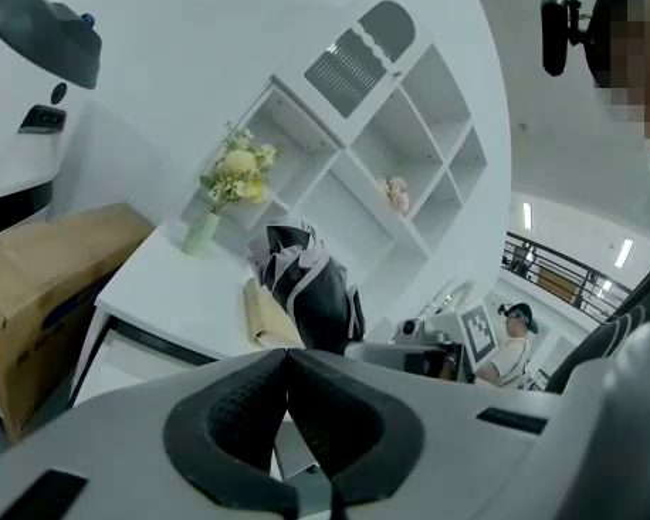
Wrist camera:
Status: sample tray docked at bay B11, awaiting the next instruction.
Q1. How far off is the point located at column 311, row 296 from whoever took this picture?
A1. 200 mm.

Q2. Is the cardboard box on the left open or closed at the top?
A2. The top of the cardboard box appears to be closed.

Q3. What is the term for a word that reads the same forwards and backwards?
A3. Such a word is called a palindrome.

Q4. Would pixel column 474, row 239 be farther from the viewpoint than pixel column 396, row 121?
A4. Yes.

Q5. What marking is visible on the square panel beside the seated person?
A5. The panel bears a black-and-white blocky pattern resembling a fiducial marker.

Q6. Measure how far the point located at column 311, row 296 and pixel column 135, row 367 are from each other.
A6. 383 mm.

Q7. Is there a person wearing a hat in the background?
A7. Yes, there is.

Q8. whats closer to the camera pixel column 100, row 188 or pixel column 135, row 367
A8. Pixel column 135, row 367.

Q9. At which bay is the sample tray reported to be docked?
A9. The sample tray is reported to be docked at bay B11.

